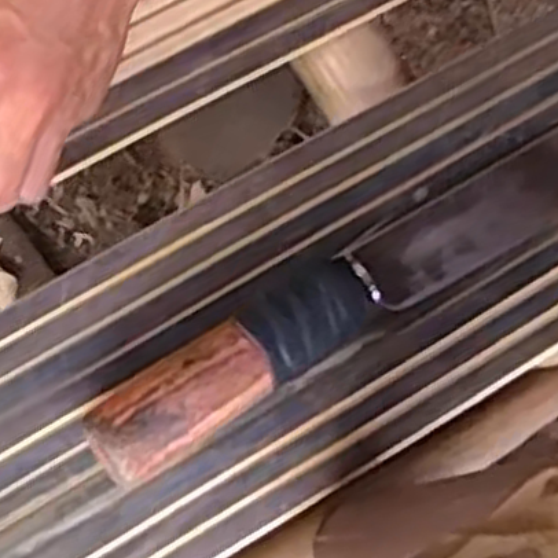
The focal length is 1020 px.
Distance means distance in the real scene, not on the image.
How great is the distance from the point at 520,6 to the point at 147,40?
532 mm

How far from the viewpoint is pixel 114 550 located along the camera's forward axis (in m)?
0.433

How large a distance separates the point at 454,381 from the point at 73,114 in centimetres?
20.9

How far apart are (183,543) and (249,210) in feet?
0.507

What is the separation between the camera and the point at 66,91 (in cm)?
42.6

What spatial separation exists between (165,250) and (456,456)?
0.161 meters

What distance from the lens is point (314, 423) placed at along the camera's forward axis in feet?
1.495

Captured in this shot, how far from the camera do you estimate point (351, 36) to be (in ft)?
1.732

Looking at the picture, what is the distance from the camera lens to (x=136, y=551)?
0.435 metres

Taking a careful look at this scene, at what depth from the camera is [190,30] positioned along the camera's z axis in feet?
1.661

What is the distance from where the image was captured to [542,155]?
503mm

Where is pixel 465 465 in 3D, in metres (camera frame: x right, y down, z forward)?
(0.082, 0.083, 0.471)

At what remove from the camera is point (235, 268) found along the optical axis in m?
0.473

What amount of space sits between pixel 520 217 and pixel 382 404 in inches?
4.26

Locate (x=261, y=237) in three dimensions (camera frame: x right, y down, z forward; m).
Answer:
(-0.009, -0.020, 0.479)

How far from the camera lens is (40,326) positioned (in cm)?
45.6

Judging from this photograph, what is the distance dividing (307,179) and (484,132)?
90 mm

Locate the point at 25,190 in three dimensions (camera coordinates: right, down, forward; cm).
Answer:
(-11.1, -3.9, 43.3)
